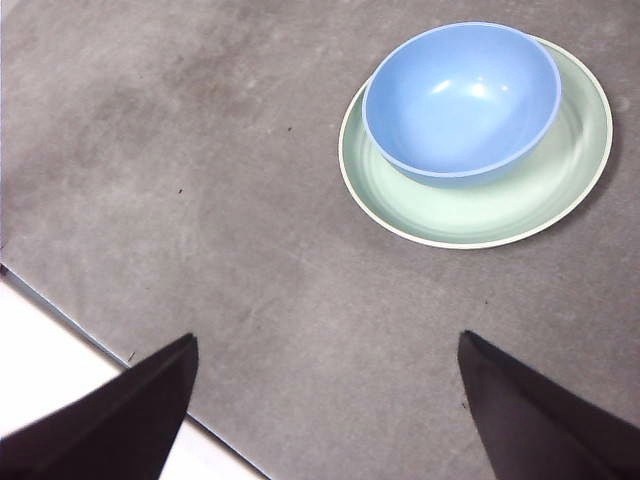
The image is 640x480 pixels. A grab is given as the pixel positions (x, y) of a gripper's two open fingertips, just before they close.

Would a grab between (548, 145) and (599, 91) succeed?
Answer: No

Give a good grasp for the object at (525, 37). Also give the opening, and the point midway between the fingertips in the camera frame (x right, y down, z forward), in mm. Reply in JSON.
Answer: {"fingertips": [[509, 119], [571, 148]], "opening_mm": 49, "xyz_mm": [153, -76, 327]}

